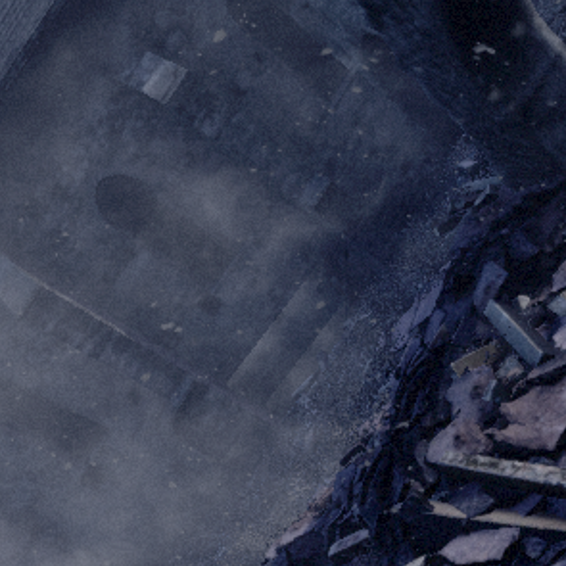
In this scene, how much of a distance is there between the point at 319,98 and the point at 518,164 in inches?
233

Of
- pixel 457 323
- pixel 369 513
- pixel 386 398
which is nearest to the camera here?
pixel 369 513

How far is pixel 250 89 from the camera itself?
1270cm

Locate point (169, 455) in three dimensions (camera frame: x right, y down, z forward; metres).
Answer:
(-2.27, 3.58, 12.67)

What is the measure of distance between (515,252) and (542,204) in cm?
71

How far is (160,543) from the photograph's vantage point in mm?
12684

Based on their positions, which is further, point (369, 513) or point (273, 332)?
point (273, 332)

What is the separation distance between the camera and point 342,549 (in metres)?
6.03

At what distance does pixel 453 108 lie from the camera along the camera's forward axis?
7.73 metres

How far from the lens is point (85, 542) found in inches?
492

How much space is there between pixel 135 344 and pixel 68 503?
12.6ft

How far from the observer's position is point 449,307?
788 centimetres

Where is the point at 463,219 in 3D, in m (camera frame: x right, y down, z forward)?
(2.83, -0.95, 9.58)

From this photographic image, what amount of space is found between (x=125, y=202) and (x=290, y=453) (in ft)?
19.0

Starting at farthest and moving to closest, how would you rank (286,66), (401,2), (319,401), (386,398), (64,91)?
(286,66) → (64,91) → (319,401) → (386,398) → (401,2)

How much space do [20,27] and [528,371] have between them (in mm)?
10344

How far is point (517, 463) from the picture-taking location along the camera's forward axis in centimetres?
470

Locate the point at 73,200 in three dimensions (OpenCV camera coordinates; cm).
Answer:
(-361, -131, 1234)

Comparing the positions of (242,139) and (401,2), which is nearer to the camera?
(401,2)

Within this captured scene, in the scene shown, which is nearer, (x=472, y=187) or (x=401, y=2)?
(x=401, y=2)

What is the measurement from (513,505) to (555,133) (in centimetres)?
421

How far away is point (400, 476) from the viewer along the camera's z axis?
551 cm

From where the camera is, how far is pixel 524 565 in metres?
4.24
